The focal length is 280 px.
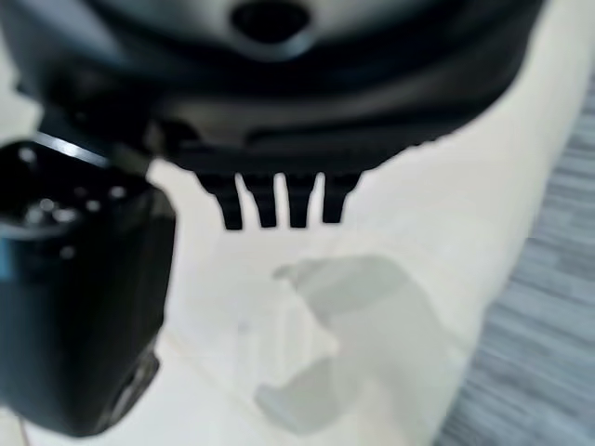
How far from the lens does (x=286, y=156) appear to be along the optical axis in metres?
0.07

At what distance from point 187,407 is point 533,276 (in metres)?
0.63

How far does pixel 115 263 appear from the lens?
0.229 feet

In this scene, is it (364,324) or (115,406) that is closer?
(115,406)

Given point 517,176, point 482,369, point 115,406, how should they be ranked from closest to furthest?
point 115,406
point 517,176
point 482,369

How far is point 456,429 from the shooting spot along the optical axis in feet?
1.52

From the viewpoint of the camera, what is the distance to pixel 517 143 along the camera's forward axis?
262 millimetres

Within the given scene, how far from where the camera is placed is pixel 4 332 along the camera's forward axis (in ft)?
0.21

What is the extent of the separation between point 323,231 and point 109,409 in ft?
0.69

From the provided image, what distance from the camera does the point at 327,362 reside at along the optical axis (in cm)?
21.6

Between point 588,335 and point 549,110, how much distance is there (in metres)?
0.43

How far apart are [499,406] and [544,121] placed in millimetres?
448

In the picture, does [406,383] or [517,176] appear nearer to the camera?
[406,383]

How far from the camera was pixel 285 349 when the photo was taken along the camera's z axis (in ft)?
0.76

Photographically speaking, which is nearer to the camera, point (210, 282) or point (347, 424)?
point (347, 424)

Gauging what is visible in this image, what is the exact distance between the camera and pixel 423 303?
0.734 ft

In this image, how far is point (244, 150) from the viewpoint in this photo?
6.7 cm

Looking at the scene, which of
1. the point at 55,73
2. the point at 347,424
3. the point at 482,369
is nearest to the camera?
the point at 55,73

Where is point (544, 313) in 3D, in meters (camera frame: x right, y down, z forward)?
(0.448, 0.145, 0.502)

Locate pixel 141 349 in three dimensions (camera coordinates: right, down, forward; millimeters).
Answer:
(-51, 38, 92)

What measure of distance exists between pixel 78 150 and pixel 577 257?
0.75m

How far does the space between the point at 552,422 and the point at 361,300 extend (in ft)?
1.53

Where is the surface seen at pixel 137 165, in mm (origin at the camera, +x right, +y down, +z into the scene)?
(-41, -17, 72)
